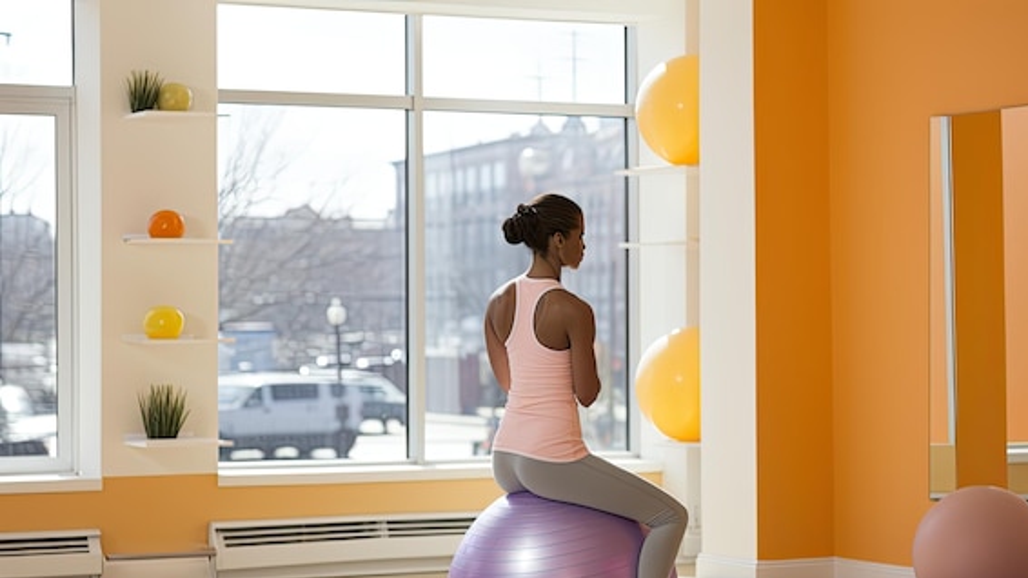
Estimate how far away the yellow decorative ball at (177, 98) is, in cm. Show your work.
Edges: (158, 97), (193, 97)
Actual span ≈ 15.6 cm
Apparent span = 193 − 158 = 35 px
Focal length ≈ 1780 px
Distance = focal length × actual span / apparent span = 1780 × 15.6 / 35 = 793.4 cm
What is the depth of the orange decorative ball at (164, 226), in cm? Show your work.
Edges: (148, 225), (185, 225)
Actual span ≈ 16.5 cm
Apparent span = 185 − 148 = 37 px
Distance = focal length × actual span / apparent span = 1780 × 16.5 / 37 = 793.8 cm
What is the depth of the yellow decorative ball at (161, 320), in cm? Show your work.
Edges: (143, 322), (184, 322)
Actual span ≈ 18.1 cm
Apparent span = 184 − 143 = 41 px
Distance = focal length × actual span / apparent span = 1780 × 18.1 / 41 = 785.8 cm
